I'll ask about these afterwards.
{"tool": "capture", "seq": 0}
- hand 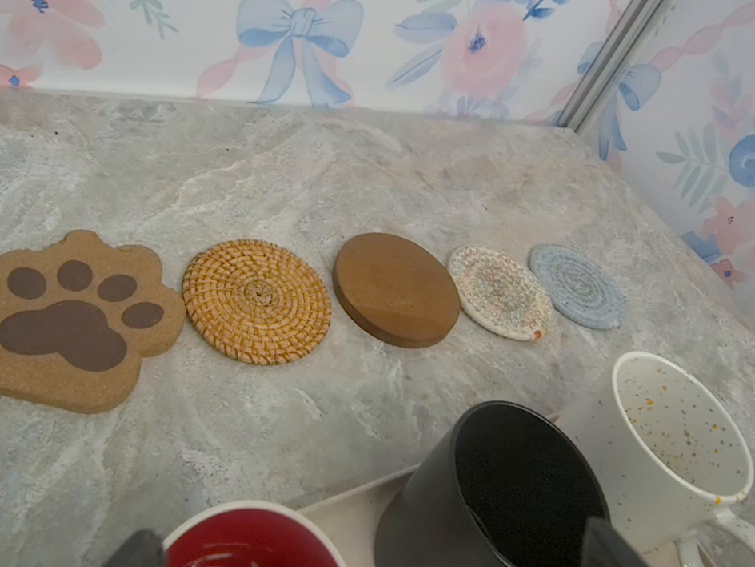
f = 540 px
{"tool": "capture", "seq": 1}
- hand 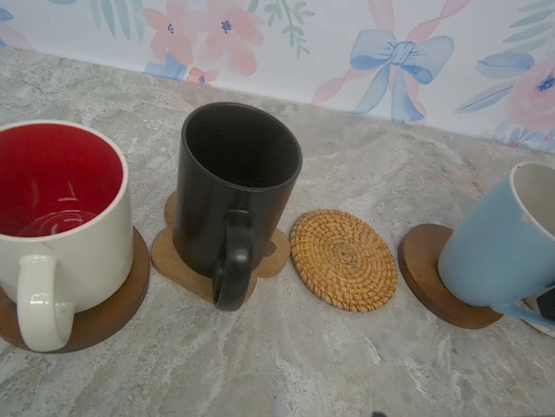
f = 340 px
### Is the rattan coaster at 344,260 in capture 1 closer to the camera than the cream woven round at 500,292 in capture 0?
yes

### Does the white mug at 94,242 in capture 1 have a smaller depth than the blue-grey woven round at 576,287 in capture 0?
yes

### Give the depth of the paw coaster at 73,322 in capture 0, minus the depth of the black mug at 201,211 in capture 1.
3.9 inches

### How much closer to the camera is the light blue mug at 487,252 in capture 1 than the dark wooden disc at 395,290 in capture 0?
6.3 inches

